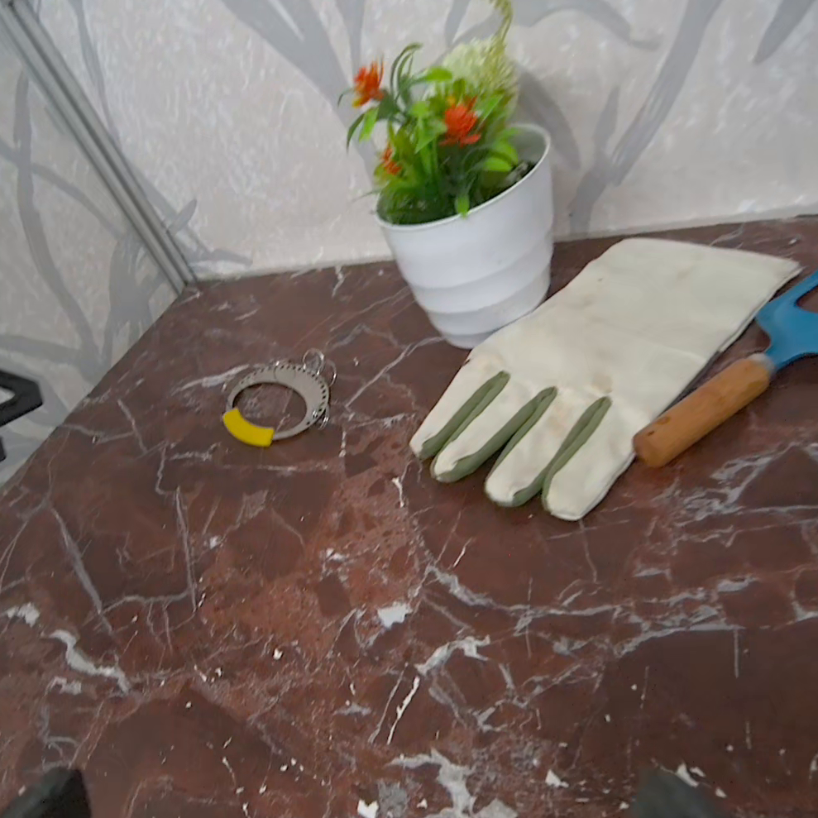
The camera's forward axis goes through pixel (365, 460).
### Please determine the vector pointing from the gripper's fingertips to the wooden handle, with components in meters along the camera axes (x right, y down, z forward).
(0.207, -0.090, 0.221)

